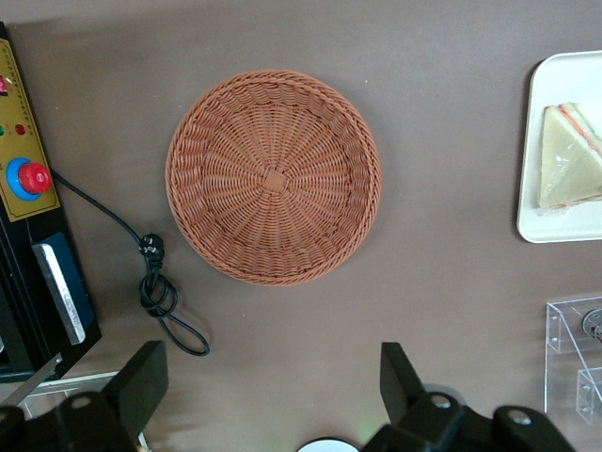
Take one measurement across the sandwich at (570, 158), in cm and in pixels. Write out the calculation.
Physical size ≈ 14.4 cm
Endpoints: (570, 102), (570, 204)
Size in the image = 204 - 102 = 102 px
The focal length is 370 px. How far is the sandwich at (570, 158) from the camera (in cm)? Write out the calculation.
Distance = focal length · physical size / size in the image = 370 · 14.4 / 102 = 52.2 cm
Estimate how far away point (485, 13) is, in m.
0.48
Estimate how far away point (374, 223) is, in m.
0.56
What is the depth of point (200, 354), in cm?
62.8
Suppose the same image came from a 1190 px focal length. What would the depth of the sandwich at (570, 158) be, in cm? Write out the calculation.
Distance = focal length · physical size / size in the image = 1190 · 14.4 / 102 = 168.0 cm
